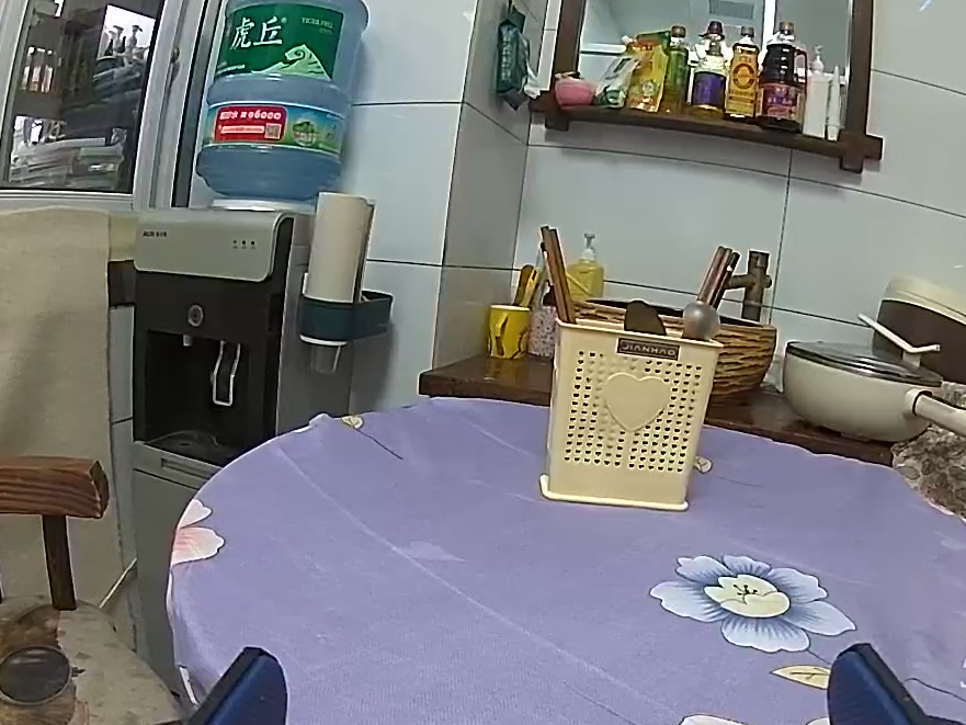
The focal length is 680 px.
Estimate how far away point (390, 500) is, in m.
0.537
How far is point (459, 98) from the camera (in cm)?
105.3
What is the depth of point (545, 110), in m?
1.354
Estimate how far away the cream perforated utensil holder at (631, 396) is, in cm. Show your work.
True size ≈ 13.3 cm
Edges: (550, 408), (702, 425)
Apparent size = √((702 - 550)² + (425 - 408)²) = 153 px
Depth = focal length × true size / apparent size = 680 × 13.3 / 153 = 59.1 cm
